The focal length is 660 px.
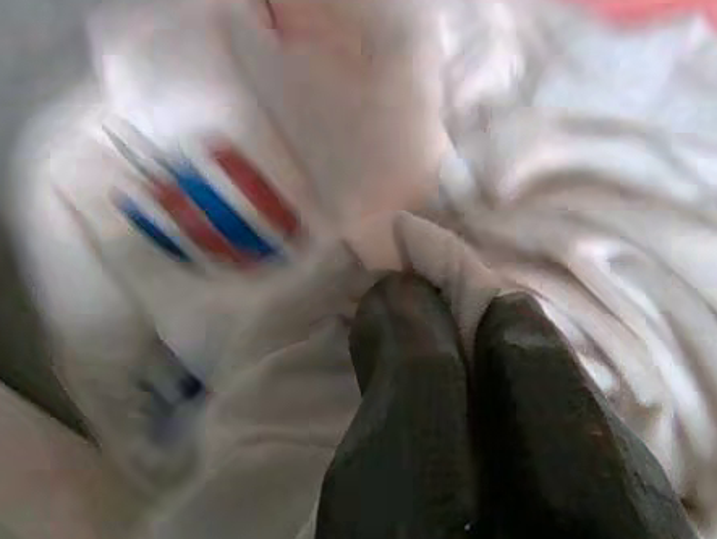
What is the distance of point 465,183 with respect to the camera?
129 mm

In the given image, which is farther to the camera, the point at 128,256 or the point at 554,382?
the point at 128,256

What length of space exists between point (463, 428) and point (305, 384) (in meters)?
0.049

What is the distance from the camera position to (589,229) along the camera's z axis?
0.380 feet

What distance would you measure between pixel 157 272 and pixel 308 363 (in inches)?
2.48

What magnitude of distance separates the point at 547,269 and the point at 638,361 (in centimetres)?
2.2

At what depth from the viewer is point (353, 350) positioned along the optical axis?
0.084m

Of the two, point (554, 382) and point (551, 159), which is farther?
point (551, 159)

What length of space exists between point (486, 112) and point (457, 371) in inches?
3.47

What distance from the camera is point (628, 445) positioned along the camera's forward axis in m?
0.061

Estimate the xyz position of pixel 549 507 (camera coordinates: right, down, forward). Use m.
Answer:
(0.017, 0.022, 0.057)

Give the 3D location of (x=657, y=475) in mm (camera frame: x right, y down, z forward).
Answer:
(29, 20, 60)

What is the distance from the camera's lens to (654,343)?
0.331 ft

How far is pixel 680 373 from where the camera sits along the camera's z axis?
99mm

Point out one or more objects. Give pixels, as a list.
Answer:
- pink garment [656, 13]

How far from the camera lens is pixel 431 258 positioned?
0.096 metres

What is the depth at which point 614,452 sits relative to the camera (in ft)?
0.195

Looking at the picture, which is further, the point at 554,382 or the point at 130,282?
the point at 130,282
